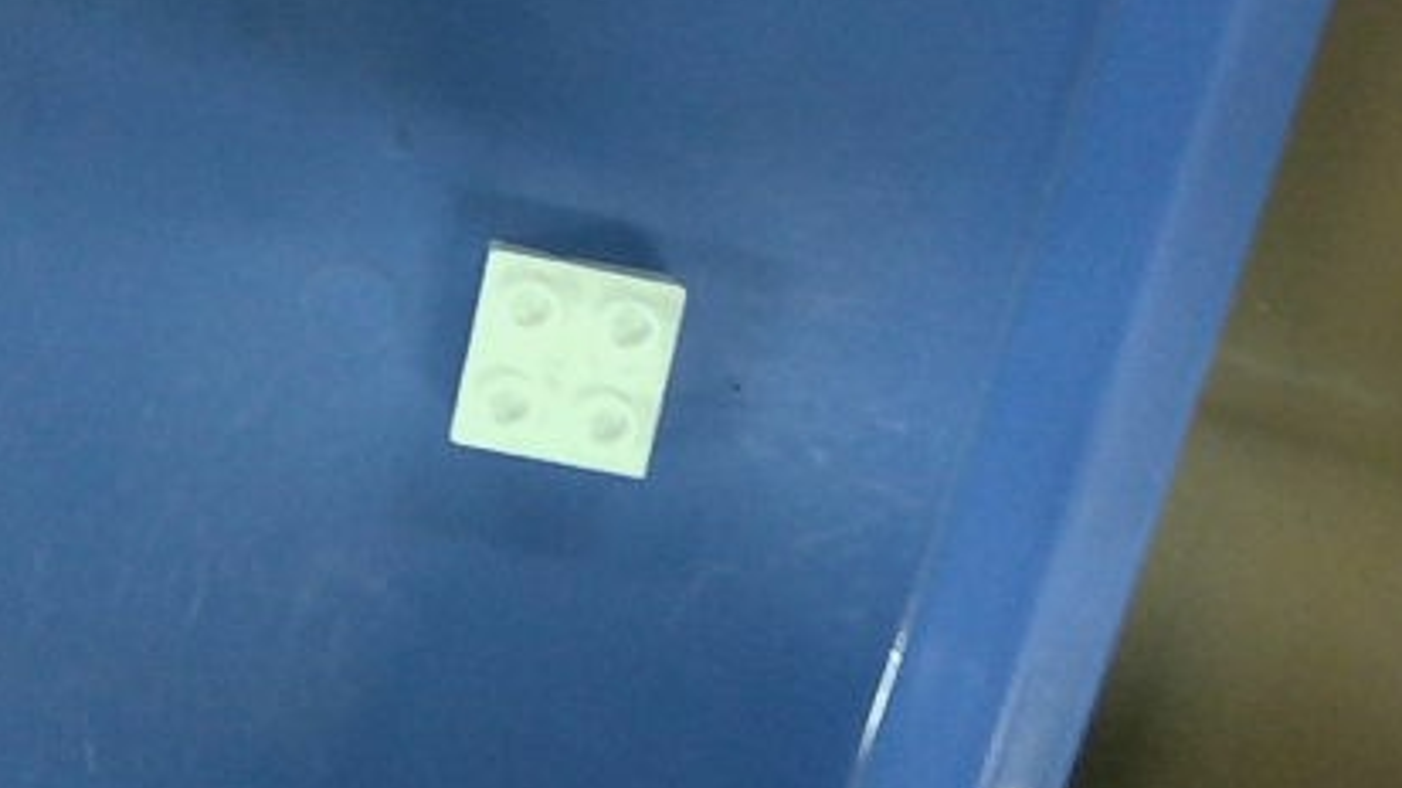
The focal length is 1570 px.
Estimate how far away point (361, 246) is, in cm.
26.6
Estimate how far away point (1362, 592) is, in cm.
29.4
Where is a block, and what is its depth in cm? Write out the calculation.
Position in the image: (575, 341)
Edges: (548, 460), (588, 263)
Apparent size = √((588 − 548)² + (460 − 263)²) = 201 px
True size ≈ 3.3 cm
Depth = focal length × true size / apparent size = 1570 × 3.3 / 201 = 25.8 cm
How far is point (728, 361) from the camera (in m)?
0.275
